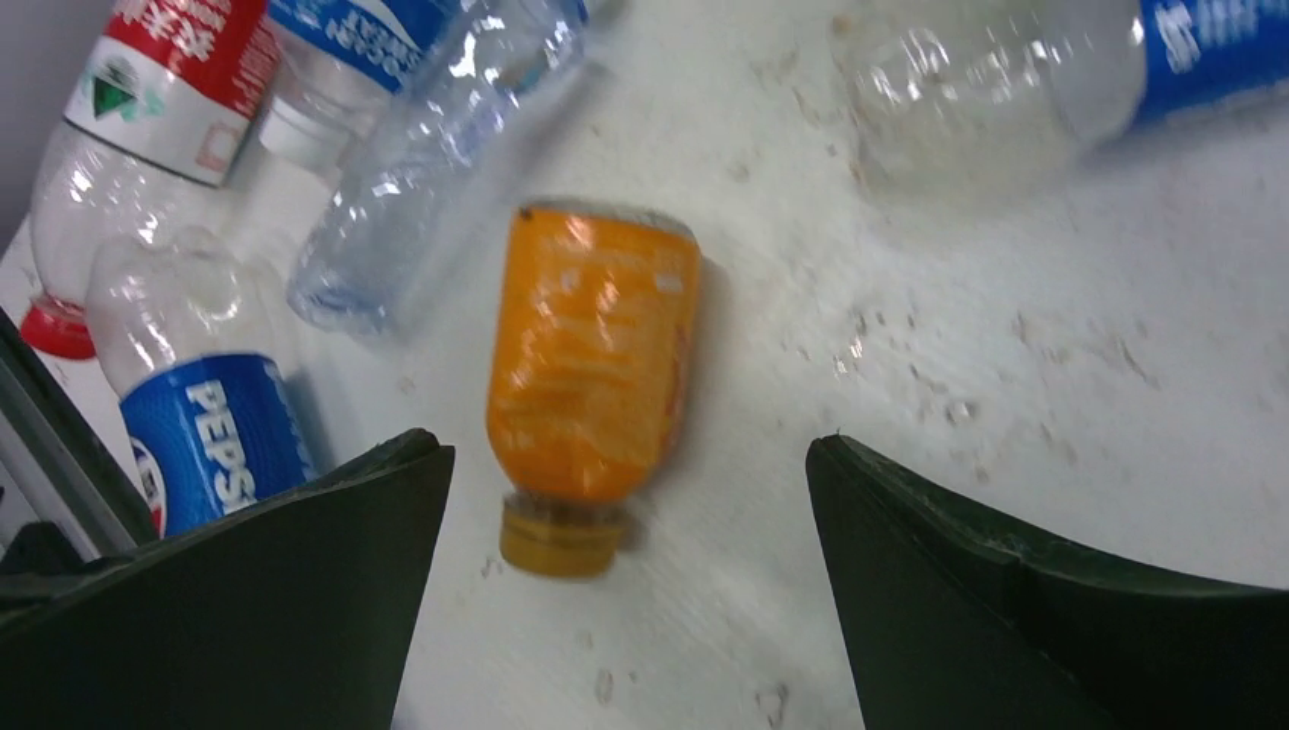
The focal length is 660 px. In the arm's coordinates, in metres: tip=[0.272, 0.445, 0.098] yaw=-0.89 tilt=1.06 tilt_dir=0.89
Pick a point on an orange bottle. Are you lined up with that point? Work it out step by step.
Orange bottle: at (605, 259)
Where the gripper would land if lowered straight down: (717, 450)
Error right in the image ≈ -0.018 m
Error up in the image ≈ 0.054 m
Image right, in the arm's axes = (cos(yaw), sin(yaw)) = (cos(-0.89), sin(-0.89)) = (0.629, -0.777)
Image up, in the arm's axes = (-sin(yaw), cos(yaw)) = (0.777, 0.629)
Move = error right × image right + error up × image up = -0.018 × (0.629, -0.777) + 0.054 × (0.777, 0.629) = (0.031, 0.048) m
Target = tip + move = (0.272, 0.445) + (0.031, 0.048) = (0.303, 0.493) m
Distance to move = √(0.031² + 0.048²) = 0.057 m
Lined up (within 0.02 m)? 0.057 ≥ 0.02, so no
